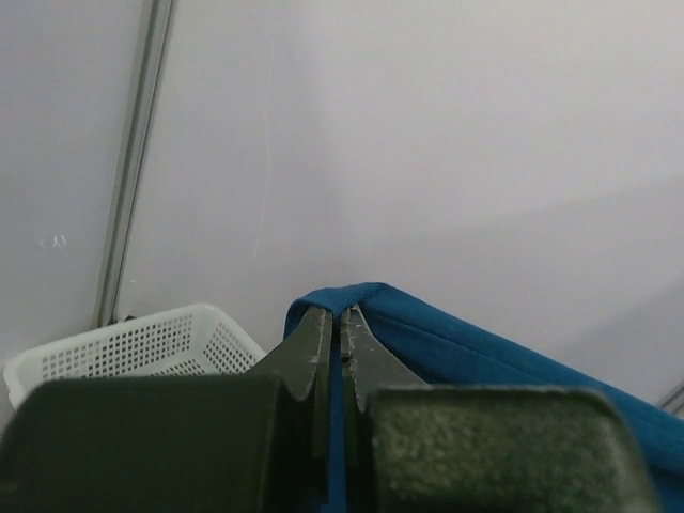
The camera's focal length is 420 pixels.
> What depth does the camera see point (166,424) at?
0.033 m
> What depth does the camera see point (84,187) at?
0.577 m
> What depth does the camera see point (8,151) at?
0.410 m
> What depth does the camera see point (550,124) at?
0.643 m
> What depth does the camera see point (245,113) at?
0.640 m
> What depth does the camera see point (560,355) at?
0.870 m
